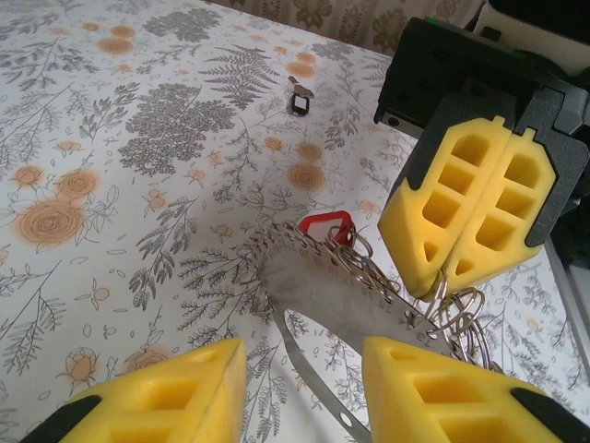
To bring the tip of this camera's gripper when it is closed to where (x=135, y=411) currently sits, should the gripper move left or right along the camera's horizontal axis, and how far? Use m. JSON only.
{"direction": "left", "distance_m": 0.030}

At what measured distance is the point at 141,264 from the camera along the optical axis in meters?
0.264

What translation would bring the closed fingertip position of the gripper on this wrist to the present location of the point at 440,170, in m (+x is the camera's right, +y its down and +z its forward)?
(0.047, -0.052, 0.030)

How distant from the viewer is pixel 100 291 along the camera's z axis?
24.5cm

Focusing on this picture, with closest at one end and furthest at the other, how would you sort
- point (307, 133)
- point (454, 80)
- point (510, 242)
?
point (510, 242) → point (454, 80) → point (307, 133)

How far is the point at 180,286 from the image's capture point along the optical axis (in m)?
0.259

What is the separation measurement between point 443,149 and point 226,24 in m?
0.529

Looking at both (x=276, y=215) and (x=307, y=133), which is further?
(x=307, y=133)

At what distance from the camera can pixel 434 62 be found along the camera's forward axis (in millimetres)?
138

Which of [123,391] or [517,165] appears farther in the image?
[517,165]

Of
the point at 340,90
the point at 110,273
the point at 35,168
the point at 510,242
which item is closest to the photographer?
the point at 510,242

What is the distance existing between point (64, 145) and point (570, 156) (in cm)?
36.9

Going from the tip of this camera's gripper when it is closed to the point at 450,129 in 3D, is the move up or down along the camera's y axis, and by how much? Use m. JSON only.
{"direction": "up", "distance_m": 0.067}

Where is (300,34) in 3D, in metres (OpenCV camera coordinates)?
(0.003, -0.302, 0.576)

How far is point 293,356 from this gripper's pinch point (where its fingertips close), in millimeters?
159

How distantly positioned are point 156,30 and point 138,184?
29.8 cm

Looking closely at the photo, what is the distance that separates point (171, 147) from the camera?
0.349 m

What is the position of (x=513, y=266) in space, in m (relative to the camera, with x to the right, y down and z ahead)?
(0.072, 0.015, 0.120)

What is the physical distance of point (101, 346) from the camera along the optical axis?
0.222 meters

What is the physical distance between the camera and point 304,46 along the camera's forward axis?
55.0 cm

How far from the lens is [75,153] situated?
0.320 meters

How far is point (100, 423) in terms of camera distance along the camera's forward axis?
58mm

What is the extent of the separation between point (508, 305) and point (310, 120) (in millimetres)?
281

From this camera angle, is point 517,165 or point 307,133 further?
point 307,133

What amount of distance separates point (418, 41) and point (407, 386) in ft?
0.400

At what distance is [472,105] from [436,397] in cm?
9.9

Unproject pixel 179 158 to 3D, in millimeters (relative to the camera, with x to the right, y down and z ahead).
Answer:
(-113, -61, 342)
